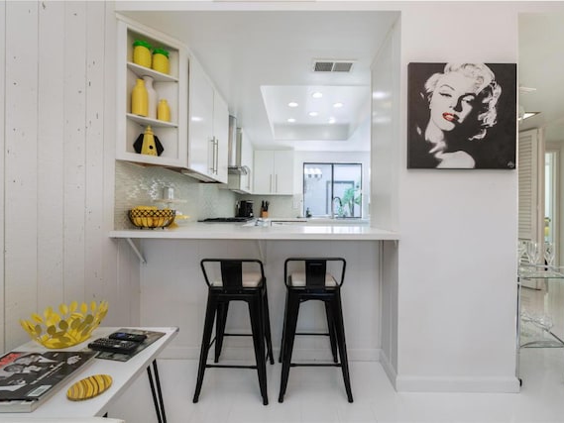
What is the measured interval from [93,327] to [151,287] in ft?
3.20

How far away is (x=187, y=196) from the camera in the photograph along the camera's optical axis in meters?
3.17

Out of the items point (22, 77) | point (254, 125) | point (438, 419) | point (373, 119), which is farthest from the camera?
point (254, 125)

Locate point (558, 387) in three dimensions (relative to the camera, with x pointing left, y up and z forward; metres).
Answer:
(-1.69, -1.08, 1.79)

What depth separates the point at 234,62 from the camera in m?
2.39

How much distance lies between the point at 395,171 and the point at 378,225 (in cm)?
50

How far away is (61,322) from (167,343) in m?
0.36

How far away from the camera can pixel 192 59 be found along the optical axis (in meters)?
2.25

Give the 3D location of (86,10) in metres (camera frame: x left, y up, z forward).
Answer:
(1.00, 1.04, 1.58)

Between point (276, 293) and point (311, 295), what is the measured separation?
1.63 feet

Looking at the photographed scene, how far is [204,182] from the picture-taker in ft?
12.2

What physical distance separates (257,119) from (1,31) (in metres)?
2.92

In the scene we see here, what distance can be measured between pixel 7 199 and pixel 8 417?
2.48ft

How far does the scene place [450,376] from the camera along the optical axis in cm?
178

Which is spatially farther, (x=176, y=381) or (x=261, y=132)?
(x=261, y=132)

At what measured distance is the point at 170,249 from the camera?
7.01ft

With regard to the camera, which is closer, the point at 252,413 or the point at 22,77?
the point at 22,77

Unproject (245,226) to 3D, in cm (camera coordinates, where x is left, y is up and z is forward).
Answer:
(28, -11, 232)

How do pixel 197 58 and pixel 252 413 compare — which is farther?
pixel 197 58

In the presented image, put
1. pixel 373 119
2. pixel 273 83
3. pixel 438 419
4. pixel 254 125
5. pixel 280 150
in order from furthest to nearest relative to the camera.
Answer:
1. pixel 280 150
2. pixel 254 125
3. pixel 273 83
4. pixel 373 119
5. pixel 438 419

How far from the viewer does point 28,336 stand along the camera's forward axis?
1253 millimetres

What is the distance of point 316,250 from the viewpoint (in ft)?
6.92

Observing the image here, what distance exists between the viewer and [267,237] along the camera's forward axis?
169 centimetres
